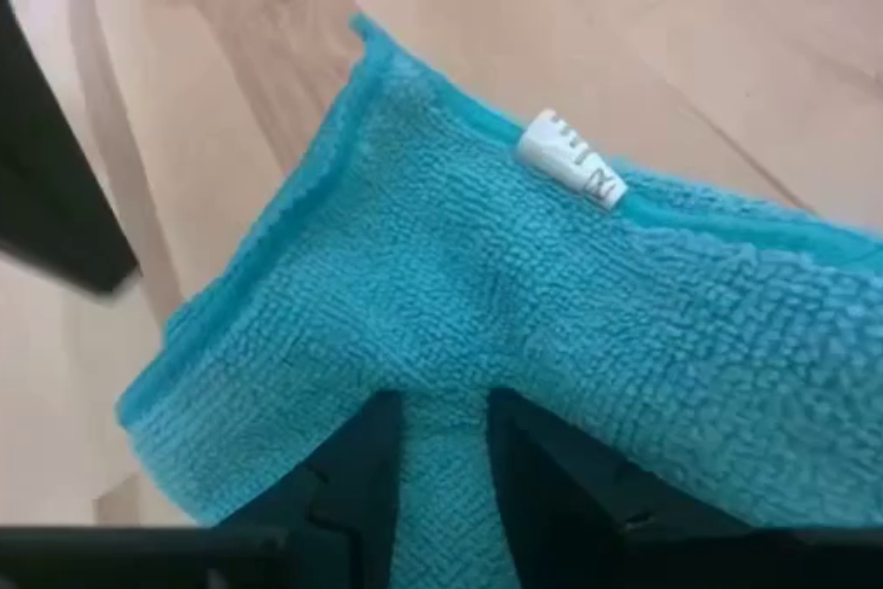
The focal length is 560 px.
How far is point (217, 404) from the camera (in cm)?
12.9
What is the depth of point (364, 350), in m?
0.120
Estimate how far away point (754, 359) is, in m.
0.095
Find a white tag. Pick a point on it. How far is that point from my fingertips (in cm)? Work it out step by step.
Where the fingertips would meet: at (446, 411), depth ≈ 10.9 cm
White tag: at (568, 156), depth ≈ 11.4 cm
Forward = object depth − fingertip depth = 11.4 − 10.9 = 0.5 cm
Right of the fingertips ≈ 2.5 cm
Down from the fingertips ≈ -5.1 cm
Straight-line distance = √(forward² + right² + down²) = √(0.5² + 2.5² + (-5.1)²) = 5.7 cm
